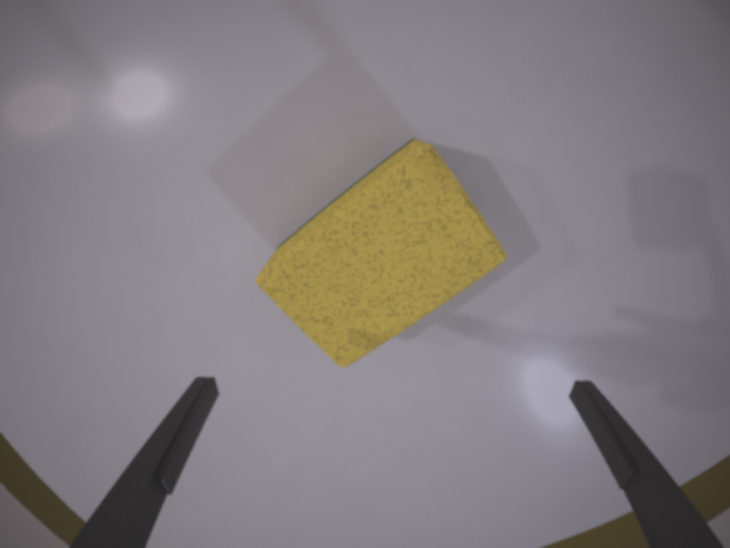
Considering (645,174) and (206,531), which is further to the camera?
(206,531)

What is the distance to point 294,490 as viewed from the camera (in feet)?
0.856

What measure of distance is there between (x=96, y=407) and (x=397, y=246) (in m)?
0.283

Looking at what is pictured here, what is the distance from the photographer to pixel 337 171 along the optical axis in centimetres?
16.3

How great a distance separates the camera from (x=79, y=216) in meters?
0.171

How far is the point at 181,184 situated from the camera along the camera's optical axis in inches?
6.50

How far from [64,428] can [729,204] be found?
586 millimetres

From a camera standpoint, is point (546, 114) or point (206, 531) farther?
point (206, 531)

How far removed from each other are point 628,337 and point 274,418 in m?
0.242

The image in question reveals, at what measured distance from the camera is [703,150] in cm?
14.7

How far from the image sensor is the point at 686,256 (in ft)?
0.573

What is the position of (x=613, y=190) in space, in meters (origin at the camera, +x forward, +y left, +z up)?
(0.162, -0.133, 0.044)

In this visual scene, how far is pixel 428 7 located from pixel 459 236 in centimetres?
10.4

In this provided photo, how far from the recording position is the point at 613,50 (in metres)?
0.132

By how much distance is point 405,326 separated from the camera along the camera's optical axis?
0.148 metres

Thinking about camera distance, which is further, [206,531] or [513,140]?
[206,531]

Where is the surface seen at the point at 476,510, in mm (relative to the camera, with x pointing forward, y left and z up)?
(275, -101, -213)
